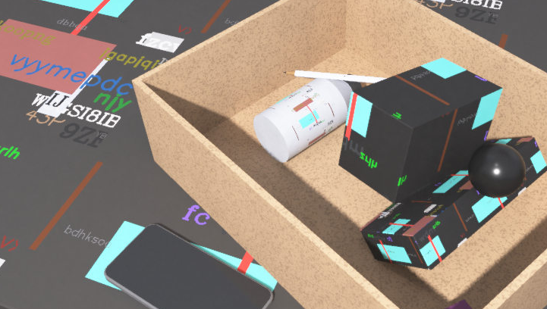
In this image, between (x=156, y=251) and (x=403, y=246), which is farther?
(x=156, y=251)

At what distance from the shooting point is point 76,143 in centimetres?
79.1

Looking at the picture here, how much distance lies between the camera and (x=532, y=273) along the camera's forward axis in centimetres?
50.0

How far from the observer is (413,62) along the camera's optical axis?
78.5 cm

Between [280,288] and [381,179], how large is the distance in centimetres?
14.8

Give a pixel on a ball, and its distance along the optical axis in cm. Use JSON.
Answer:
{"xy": [497, 170], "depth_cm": 56.6}

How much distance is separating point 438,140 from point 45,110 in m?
0.493

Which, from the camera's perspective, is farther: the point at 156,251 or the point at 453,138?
the point at 156,251

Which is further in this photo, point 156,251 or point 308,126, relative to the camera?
point 308,126

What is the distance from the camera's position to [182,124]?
0.629 metres

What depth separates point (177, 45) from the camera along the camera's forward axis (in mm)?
905

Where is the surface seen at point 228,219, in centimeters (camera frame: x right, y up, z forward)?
(-4.4, -6.4, 66.5)

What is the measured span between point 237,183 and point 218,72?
0.626 ft

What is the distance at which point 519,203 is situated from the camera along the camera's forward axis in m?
0.690

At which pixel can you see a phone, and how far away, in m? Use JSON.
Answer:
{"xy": [189, 286], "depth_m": 0.640}

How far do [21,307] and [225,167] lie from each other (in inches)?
9.61

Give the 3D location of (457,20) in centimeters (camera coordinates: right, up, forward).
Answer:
(24.8, 18.0, 90.7)

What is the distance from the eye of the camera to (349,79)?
0.762 metres

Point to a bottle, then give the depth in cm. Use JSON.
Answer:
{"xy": [303, 117], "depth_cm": 71.8}

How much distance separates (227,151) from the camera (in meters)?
0.764
